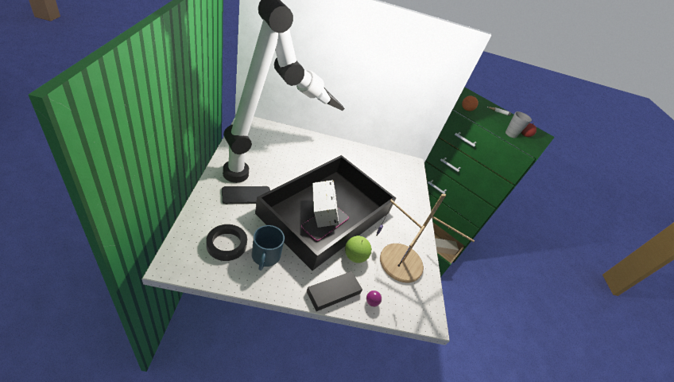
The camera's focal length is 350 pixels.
Answer this for the image: the box located at (334, 290) closer to the camera than the phone located at (242, 194)?
Answer: yes
Farther one, the spot at pixel (180, 8) or the spot at pixel (300, 186)? Reply in plain English.
Answer: Looks like the spot at pixel (300, 186).
What's the z-distance of the spot at pixel (484, 291) from the camera? Reply in plain English.
Answer: The camera is 192.5 centimetres from the spot at pixel (484, 291).
Guess how far the spot at pixel (473, 375) is from the lens. Reply in plain English.
Answer: Roughly 157.6 centimetres.
For this image, determine the depth of the spot at pixel (316, 236). Reply in plain English.
Answer: The depth is 107.1 centimetres.
For the log: distance between the phone located at (242, 194) and the spot at pixel (228, 166)? Reply in plain English.
Answer: Best guess: 11.3 centimetres.
I'd like the distance from the camera to the spot at pixel (399, 278). Reply in plain English.
Answer: Estimated at 103.0 centimetres.
Depth estimate for the spot at pixel (228, 166), please. Reply in plain English.
Answer: Estimated at 116.1 centimetres.
